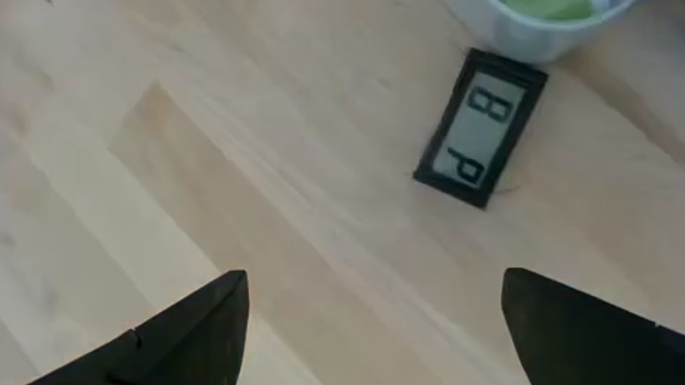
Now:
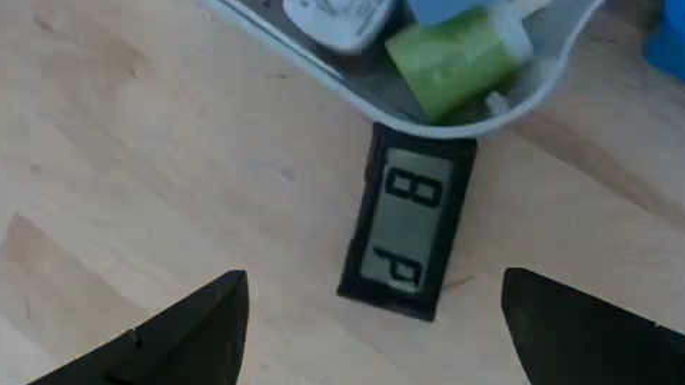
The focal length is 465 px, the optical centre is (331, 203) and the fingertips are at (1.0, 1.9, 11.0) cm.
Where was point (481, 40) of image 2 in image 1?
out of view
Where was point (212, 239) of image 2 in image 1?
[313, 125]
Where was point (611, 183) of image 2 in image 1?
[647, 131]
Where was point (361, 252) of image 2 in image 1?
[437, 148]
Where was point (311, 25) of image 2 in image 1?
out of view
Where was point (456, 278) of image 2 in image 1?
[505, 187]
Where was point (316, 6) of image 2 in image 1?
out of view
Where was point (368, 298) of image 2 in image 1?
[435, 185]
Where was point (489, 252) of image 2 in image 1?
[537, 169]
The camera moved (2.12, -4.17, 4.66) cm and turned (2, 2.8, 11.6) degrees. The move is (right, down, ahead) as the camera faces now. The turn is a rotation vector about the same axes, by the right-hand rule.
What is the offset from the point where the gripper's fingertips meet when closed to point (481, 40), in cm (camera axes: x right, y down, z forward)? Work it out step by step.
In image 1: out of view, so can't triangulate
Depth ≈ 12.5 cm
Right of the camera = (x − centre x) × depth ÷ focal length = (481 − 331) × 12.5 ÷ 465 = 4.0 cm
Down from the camera = (y − centre y) × depth ÷ focal length = (40 − 203) × 12.5 ÷ 465 = -4.4 cm
Offset = (right, down, depth) − fingertips = (4.0, -4.4, 12.5) − (1.0, 1.9, 11.0) = (3.0, -6.3, 1.5) cm
Between the fingers? no
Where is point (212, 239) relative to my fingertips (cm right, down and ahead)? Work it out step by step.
In image 1: (313, 125)
Lens distortion: small
With the camera's turn undone = (313, 125) rotated by (-2, -2.8, -11.6) degrees = (277, 149)
Disparity in y = 149 − 239 = -90 px
Pixels from centre = 149 − 203 = -54 px
Depth = (focal length × move down − pixels from centre × move ahead) ÷ disparity = (465 × (-4.17) − (-54) × 4.66) ÷ (-90) = (-1939.05 − (-251.64)) ÷ (-90) = -1687.41 ÷ (-90) = 18.7 cm
Right of the camera = (x − centre x) × depth ÷ focal length = (212 − 331) × 18.7 ÷ 465 = -4.8 cm
Down from the camera = (y − centre y) × depth ÷ focal length = (239 − 203) × 18.7 ÷ 465 = 1.4 cm
Offset = (right, down, depth) − fingertips = (-4.8, 1.4, 18.7) − (1.0, 1.9, 11.0) = (-5.8, -0.5, 7.7) cm
Between the fingers? no
